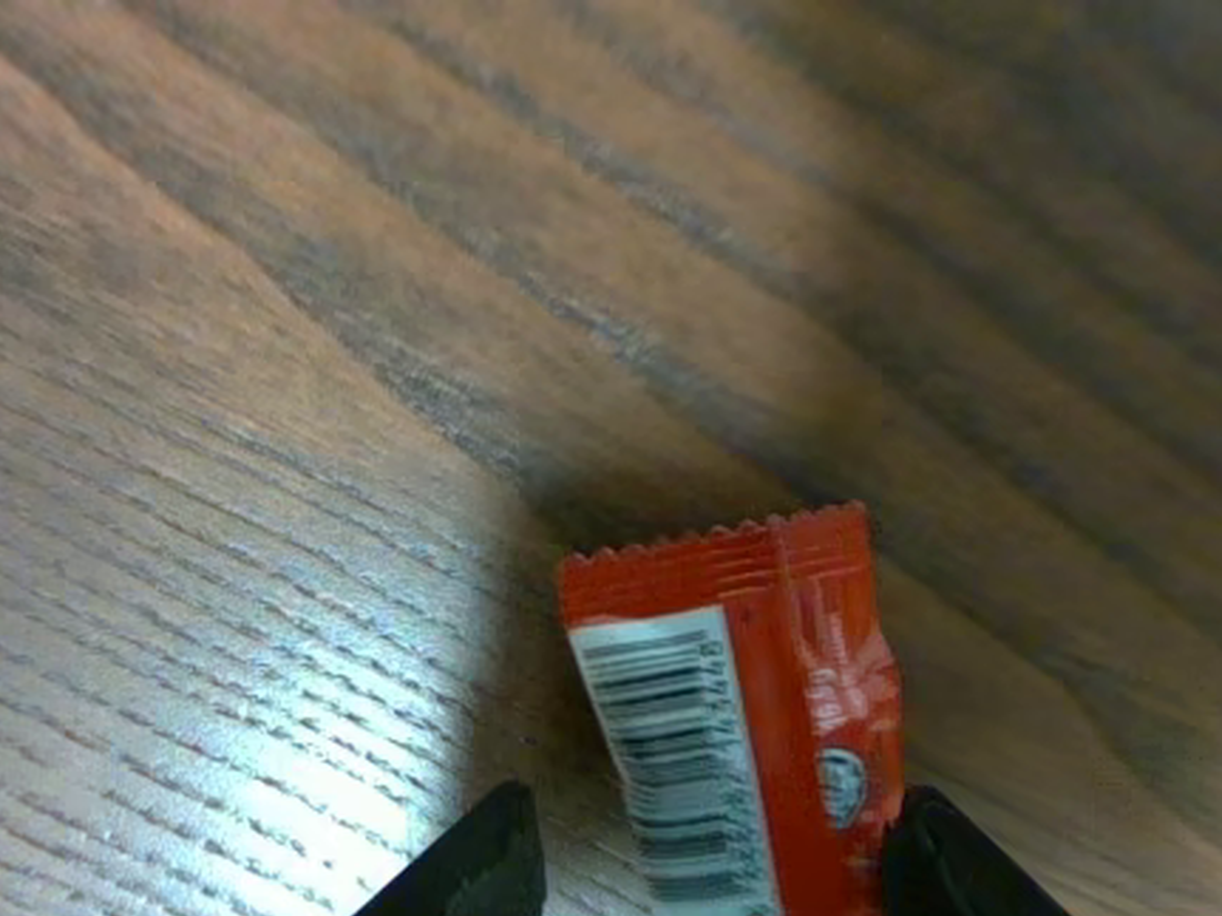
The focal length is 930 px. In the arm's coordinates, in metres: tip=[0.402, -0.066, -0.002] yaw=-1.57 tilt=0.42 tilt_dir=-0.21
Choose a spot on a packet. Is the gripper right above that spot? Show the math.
Packet: at (735, 656)
Going straight down, the gripper lands at: (698, 838)
Error right in the image ≈ 0.003 m
Error up in the image ≈ 0.021 m
Image right, in the arm's axes = (cos(yaw), sin(yaw)) = (cos(-1.57), sin(-1.57)) = (0.001, -1.000)
Image up, in the arm's axes = (-sin(yaw), cos(yaw)) = (1.000, 0.001)
Move = error right × image right + error up × image up = 0.003 × (0.001, -1.000) + 0.021 × (1.000, 0.001) = (0.021, -0.003) m
Target = tip + move = (0.402, -0.066) + (0.021, -0.003) = (0.423, -0.069) m
Length of the move = √(0.021² + (-0.003)²) = 0.021 m
Lined up (within 0.02 m)? 0.021 ≥ 0.02, so no
